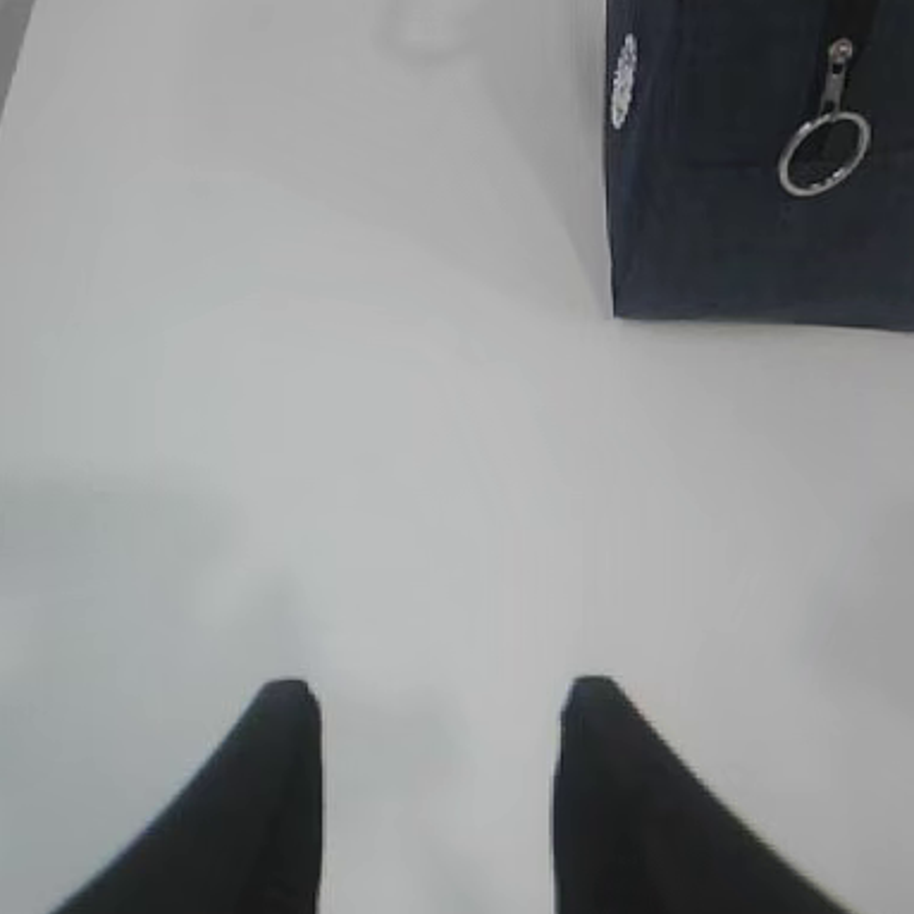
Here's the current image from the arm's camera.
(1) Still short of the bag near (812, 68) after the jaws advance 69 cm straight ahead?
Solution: no
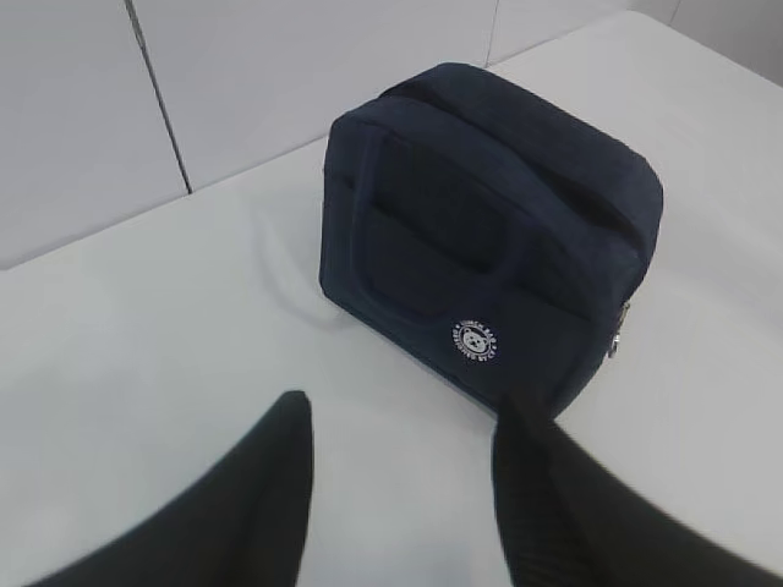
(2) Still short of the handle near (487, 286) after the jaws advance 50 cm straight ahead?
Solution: no
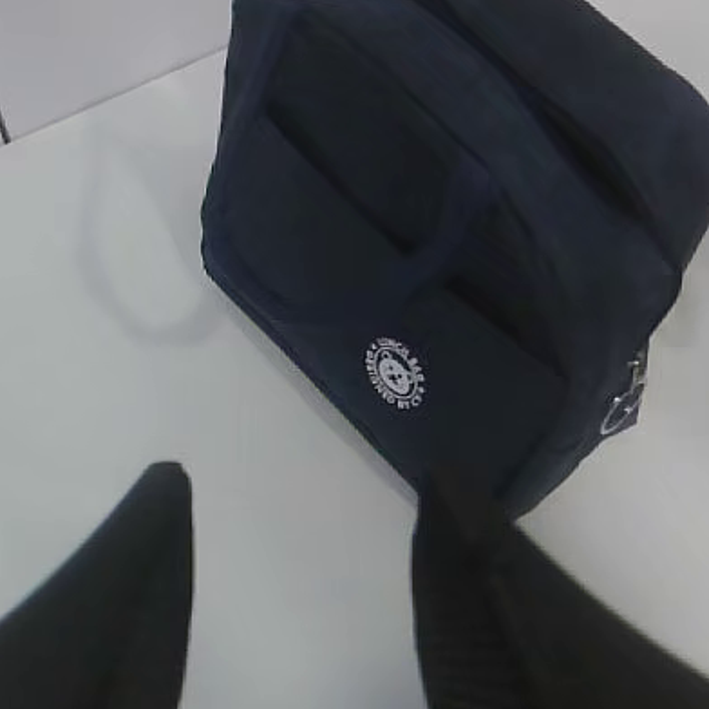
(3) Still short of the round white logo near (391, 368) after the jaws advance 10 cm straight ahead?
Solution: yes
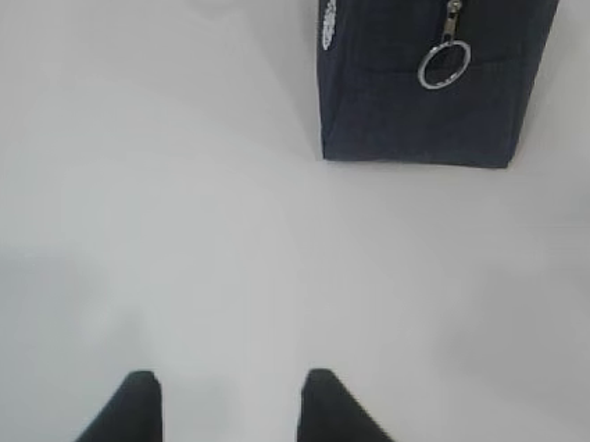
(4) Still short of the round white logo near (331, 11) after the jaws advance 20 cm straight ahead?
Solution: yes
